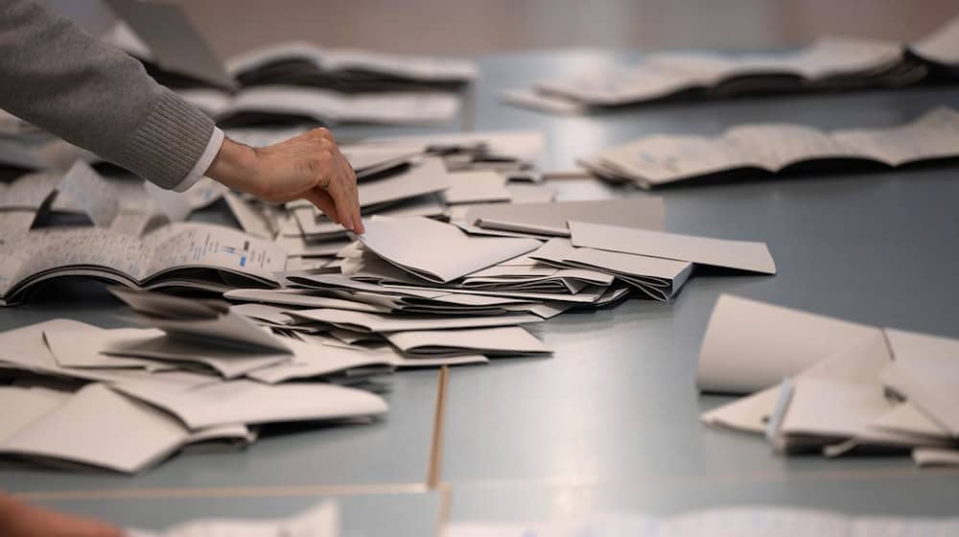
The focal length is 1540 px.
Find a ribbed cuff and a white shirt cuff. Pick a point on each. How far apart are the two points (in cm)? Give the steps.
Ribbed cuff: pixel (169, 142), depth: about 149.0 cm
White shirt cuff: pixel (202, 161), depth: about 150.6 cm
Gap across the image: about 3.4 cm
Depth gap = 150.6 - 149.0 = 1.6 cm
Distance = sqrt(gap across the image^2 + depth gap^2) = sqrt(3.4^2 + 1.6^2) = 3.8 cm
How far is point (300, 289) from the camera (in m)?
1.53
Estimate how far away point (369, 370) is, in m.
1.38
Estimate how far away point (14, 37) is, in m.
1.43
